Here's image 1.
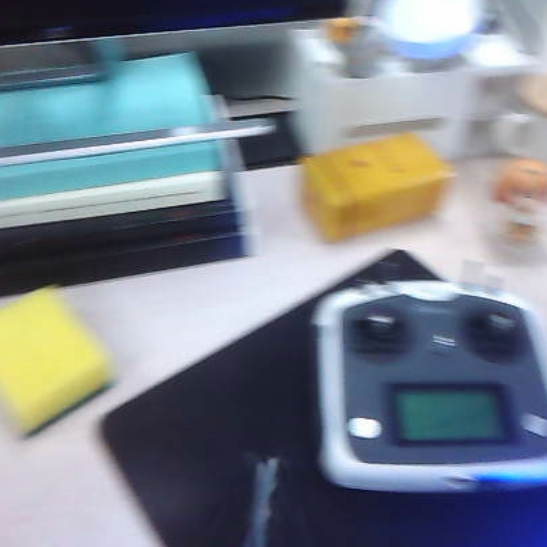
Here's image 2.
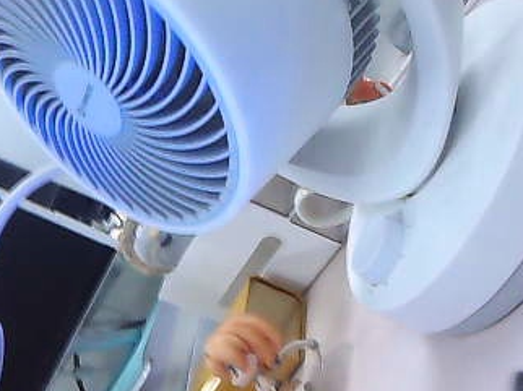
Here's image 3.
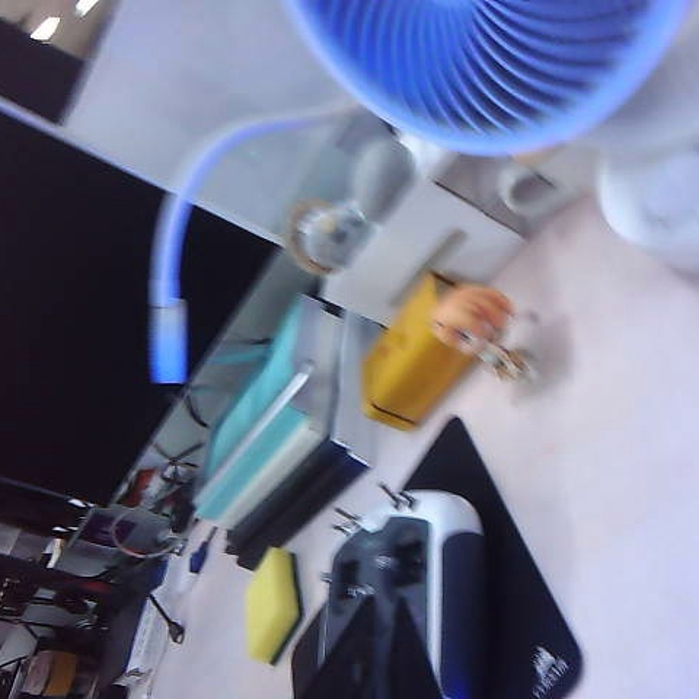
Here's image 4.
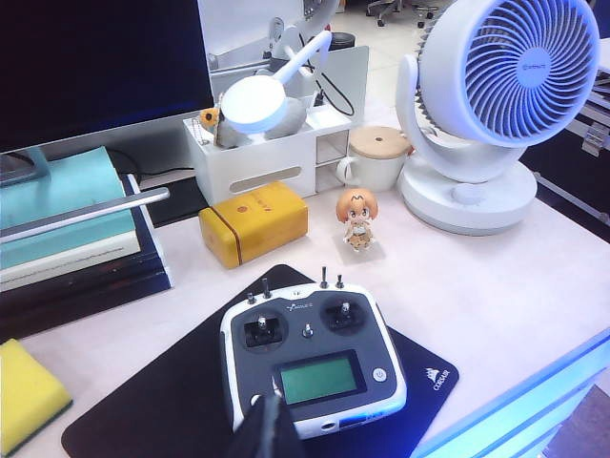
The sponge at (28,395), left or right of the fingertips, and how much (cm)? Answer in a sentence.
The horizontal offset in the image from the tool tip to the sponge at (28,395) is 26.9 centimeters left.
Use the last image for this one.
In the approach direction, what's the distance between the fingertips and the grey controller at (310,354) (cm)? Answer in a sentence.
Ignoring sideways offset, the grey controller at (310,354) is ahead of the fingertips along the approach axis by 25.3 centimeters.
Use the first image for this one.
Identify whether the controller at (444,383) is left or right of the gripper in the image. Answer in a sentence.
For alignment with the controller at (444,383), the direction of travel is right.
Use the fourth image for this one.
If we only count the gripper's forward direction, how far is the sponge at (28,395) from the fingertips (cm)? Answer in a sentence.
The fingertips would draw even with the sponge at (28,395) after a forward move of 22.2 centimeters.
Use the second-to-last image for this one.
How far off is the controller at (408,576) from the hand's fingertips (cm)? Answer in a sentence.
Measured at the fingertips, my distance to the controller at (408,576) is 37.6 centimeters.
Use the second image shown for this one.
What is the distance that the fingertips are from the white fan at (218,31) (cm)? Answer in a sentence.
The white fan at (218,31) is located 23.4 centimeters from the end effector's fingertips.
